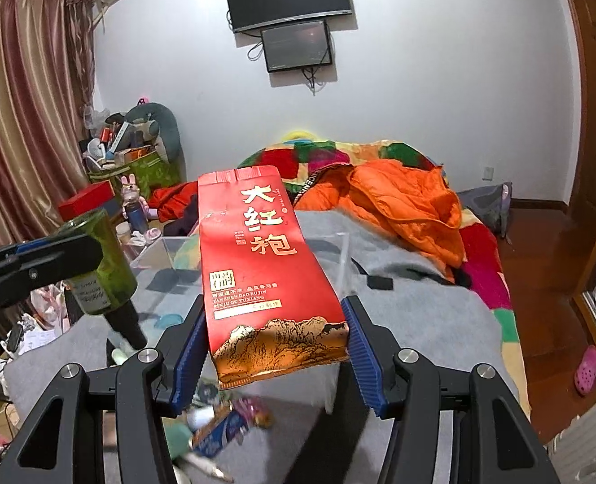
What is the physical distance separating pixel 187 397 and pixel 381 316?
0.24 m

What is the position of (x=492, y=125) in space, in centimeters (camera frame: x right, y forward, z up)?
(130.9, 138.2, 74.4)

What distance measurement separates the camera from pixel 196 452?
0.15 m

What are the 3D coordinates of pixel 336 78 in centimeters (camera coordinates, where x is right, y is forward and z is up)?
(25.4, 146.4, 98.4)

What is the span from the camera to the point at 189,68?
5.036ft

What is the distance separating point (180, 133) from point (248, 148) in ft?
1.83

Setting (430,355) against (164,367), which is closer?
(164,367)

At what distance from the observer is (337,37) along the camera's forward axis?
1.30m

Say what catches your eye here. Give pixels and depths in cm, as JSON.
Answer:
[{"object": "red tea packet", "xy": [258, 259], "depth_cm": 12.5}, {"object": "orange jacket", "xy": [406, 201], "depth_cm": 51.9}, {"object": "grey blanket", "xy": [415, 317], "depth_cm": 26.5}]

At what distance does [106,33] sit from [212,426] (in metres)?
2.65

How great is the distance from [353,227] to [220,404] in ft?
1.26

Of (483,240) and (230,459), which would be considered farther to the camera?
(483,240)

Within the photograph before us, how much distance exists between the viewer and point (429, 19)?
1.11 m

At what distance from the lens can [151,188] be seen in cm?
157.7

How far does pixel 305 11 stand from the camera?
119.4cm

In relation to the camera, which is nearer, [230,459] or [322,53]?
[230,459]

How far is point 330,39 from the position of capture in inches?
50.46

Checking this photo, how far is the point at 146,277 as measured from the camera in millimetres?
324
